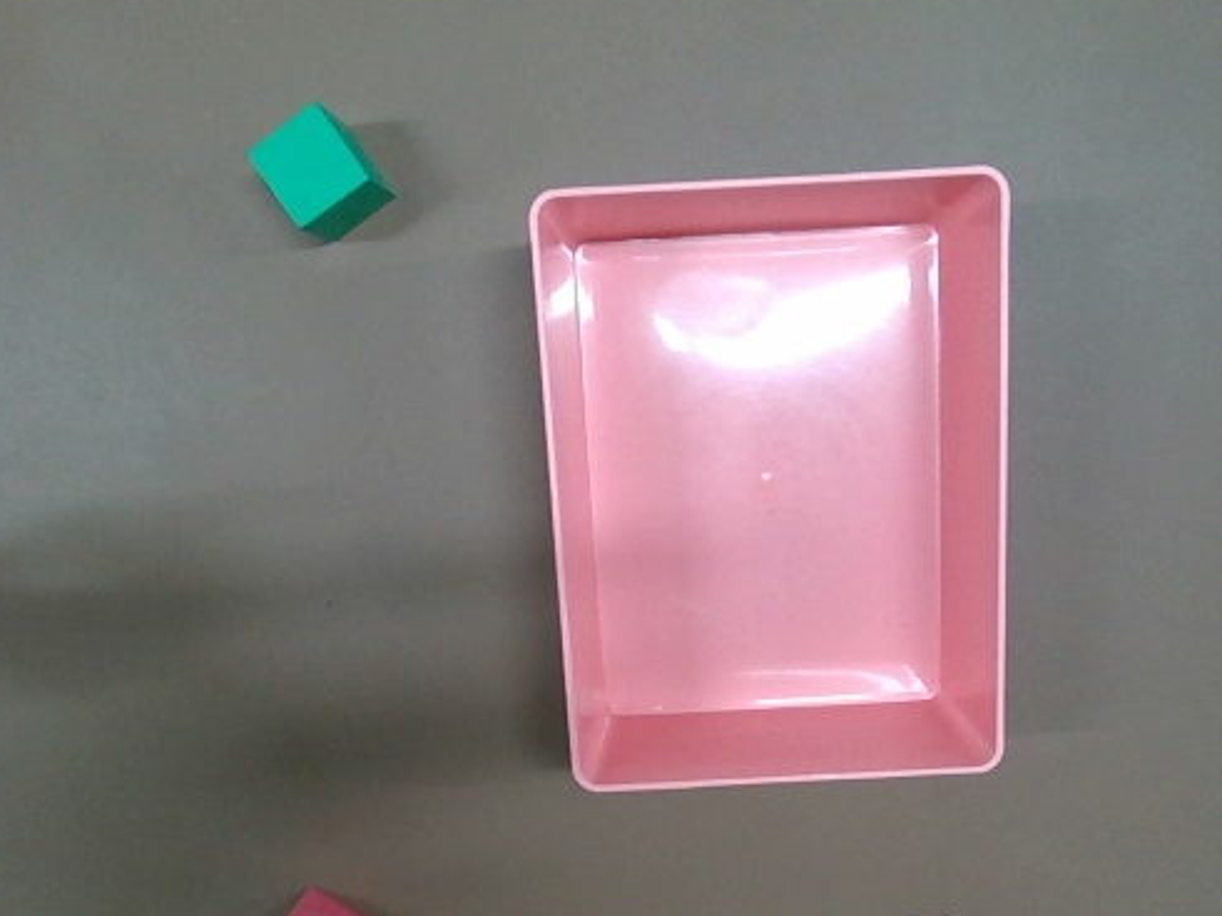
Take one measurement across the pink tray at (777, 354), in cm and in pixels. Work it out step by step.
Actual span ≈ 32.6 cm
Edge pixels: (767, 179), (799, 778)
Apparent span = √((799 − 767)² + (778 − 179)²) = 600 px
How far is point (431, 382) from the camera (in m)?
0.597
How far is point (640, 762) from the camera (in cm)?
57.0
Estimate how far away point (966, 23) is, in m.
0.556
